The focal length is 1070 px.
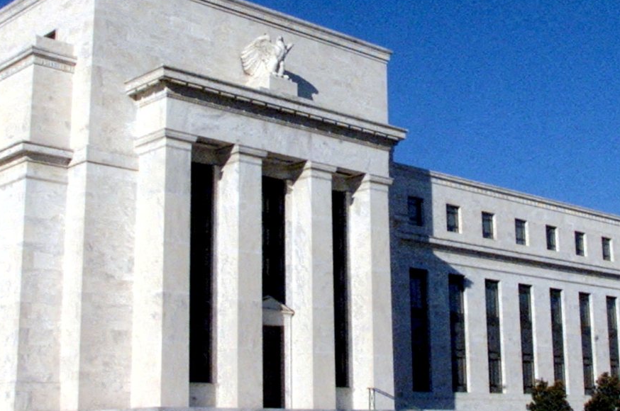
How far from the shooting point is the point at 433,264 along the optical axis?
190 ft

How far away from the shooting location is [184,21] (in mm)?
42569

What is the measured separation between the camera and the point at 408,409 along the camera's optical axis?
1731 inches

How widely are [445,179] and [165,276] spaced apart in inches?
1039

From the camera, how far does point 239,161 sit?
39.4 m

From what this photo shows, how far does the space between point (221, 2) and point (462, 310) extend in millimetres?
24207

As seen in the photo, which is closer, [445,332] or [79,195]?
[79,195]

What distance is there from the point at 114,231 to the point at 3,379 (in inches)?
254

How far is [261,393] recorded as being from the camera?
38025 millimetres

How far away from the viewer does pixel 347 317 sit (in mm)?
43337

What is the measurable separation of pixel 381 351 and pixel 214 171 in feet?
32.7

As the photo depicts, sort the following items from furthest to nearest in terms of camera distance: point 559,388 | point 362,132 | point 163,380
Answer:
point 559,388, point 362,132, point 163,380

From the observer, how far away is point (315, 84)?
46.6m

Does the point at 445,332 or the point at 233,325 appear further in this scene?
the point at 445,332

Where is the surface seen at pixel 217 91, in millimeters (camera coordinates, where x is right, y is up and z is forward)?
(-3384, 4163, 38791)

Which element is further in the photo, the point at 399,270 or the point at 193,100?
the point at 399,270

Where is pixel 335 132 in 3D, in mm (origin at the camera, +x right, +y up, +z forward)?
(1041, 2967, 43058)

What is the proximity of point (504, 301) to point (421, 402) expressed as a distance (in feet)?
32.8

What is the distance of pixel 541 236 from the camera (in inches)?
2583

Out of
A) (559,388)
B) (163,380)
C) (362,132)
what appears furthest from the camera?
(559,388)

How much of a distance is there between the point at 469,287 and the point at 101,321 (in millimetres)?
27936

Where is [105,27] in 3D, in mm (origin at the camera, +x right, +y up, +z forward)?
(-7699, 6716, 39740)

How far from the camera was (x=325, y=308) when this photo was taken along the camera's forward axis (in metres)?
41.0
